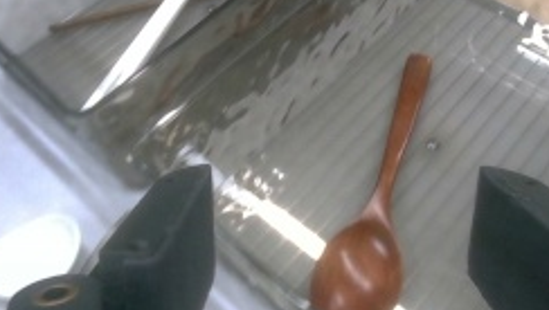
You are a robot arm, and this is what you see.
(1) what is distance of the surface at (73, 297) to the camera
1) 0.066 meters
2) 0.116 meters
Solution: 1) 0.066 meters
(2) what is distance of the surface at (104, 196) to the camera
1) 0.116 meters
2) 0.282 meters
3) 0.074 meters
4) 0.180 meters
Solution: 2) 0.282 meters
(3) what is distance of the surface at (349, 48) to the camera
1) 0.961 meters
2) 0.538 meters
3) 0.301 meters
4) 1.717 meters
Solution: 3) 0.301 meters
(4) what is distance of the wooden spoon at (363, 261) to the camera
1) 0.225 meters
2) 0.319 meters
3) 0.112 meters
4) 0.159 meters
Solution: 1) 0.225 meters
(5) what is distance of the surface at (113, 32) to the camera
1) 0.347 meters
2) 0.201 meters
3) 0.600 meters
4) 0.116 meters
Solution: 1) 0.347 meters
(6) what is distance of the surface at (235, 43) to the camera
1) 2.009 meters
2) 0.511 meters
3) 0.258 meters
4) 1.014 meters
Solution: 3) 0.258 meters
